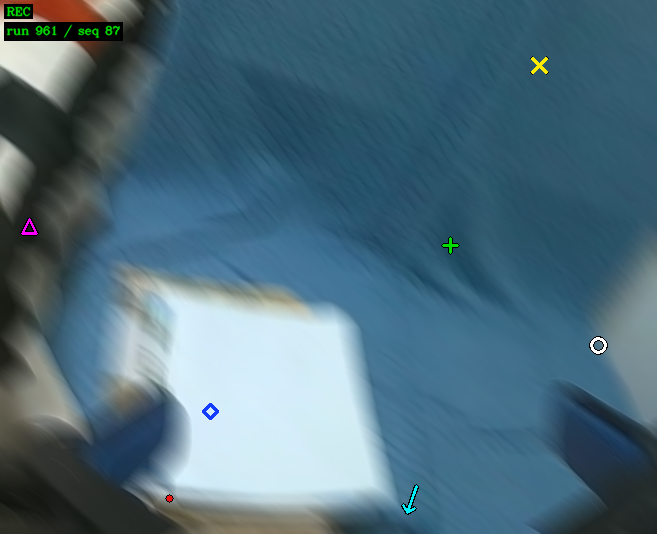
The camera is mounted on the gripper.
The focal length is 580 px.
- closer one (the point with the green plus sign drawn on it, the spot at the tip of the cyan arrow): The spot at the tip of the cyan arrow
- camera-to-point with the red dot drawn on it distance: 0.384 m
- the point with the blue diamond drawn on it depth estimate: 0.450 m
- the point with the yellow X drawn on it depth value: 0.590 m
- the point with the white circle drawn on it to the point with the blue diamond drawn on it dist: 0.618 m
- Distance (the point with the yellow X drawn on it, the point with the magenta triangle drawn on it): 0.536 m
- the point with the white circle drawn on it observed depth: 0.813 m
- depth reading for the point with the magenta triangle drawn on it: 0.425 m
